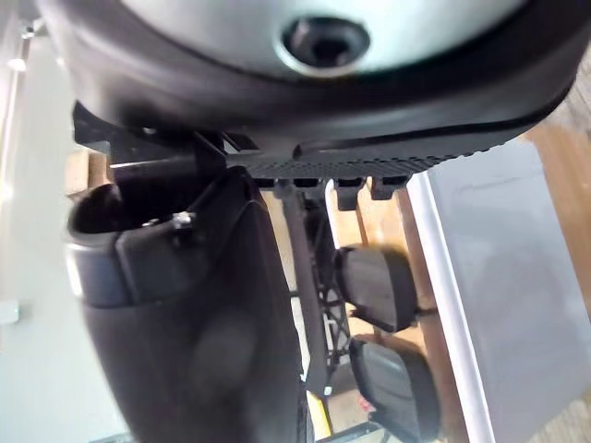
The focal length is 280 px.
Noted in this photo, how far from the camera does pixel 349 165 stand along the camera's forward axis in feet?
0.300

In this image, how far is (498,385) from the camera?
0.432 meters

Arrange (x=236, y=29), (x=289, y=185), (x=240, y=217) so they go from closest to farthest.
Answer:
(x=236, y=29), (x=240, y=217), (x=289, y=185)

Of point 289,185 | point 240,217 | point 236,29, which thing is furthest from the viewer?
point 289,185

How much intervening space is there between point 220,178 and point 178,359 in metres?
0.039

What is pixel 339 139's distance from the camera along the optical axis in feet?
0.212

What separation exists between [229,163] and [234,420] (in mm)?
67

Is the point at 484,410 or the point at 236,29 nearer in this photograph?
the point at 236,29

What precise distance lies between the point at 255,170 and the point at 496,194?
0.485m

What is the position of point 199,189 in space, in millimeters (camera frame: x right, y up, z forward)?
(-22, 8, 62)

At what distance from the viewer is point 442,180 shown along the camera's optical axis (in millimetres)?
398

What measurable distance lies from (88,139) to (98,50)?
2.3cm

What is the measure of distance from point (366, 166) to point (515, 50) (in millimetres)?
49

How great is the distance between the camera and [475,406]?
39.4 centimetres

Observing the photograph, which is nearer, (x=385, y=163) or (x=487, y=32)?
(x=487, y=32)

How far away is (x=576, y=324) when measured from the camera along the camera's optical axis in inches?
20.63

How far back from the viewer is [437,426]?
17.44 inches

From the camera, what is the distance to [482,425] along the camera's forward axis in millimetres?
407

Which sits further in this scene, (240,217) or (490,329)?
(490,329)

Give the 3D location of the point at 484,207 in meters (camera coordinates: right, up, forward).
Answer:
(0.286, 0.029, 0.438)

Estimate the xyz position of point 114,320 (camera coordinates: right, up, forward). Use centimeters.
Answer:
(-3.2, -1.6, 4.7)

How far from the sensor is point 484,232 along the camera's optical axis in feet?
1.420

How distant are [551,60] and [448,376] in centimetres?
48.0
